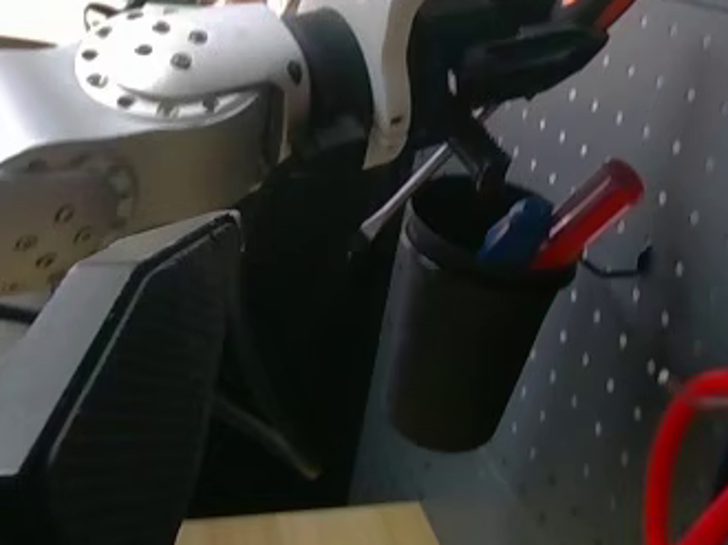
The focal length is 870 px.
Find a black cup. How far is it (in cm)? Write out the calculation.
Pixel: (462, 360)
Edge pixels: (389, 301), (536, 330)
Size in pixels = √((536 − 389)² + (330 − 301)²) = 150 px
Actual size ≈ 6.9 cm
Depth = focal length × actual size ÷ size in pixels = 870 × 6.9 ÷ 150 = 40.0 cm
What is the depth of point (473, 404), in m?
0.394
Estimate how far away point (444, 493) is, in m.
0.588
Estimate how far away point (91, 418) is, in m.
0.068
